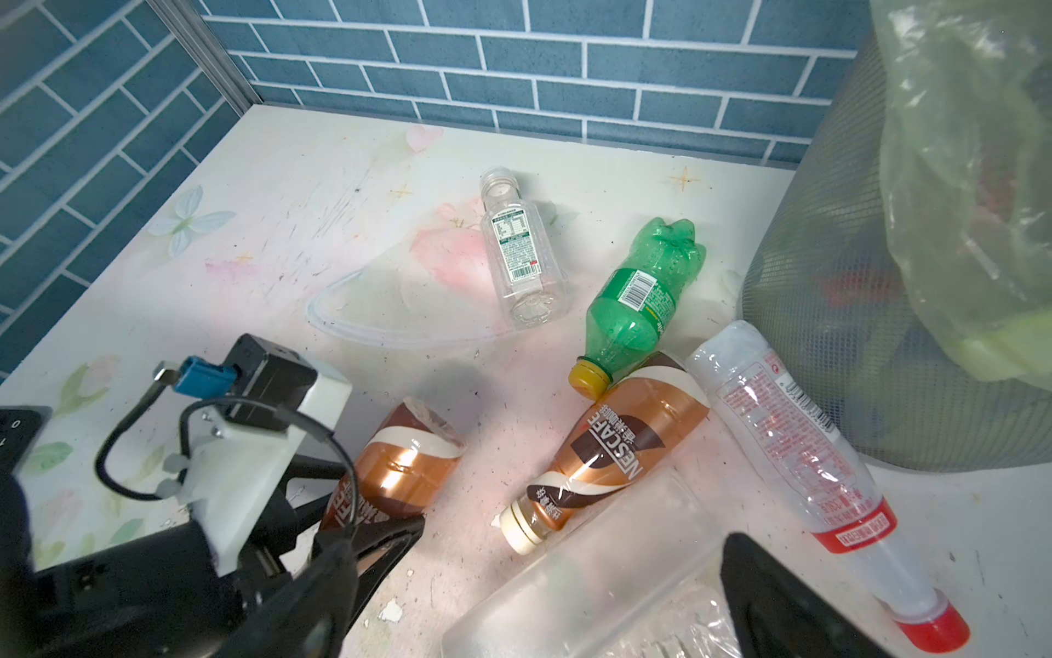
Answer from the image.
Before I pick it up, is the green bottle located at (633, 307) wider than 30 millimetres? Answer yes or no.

yes

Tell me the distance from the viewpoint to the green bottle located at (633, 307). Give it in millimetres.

~281 millimetres

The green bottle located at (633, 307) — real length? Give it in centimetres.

~16.3 centimetres

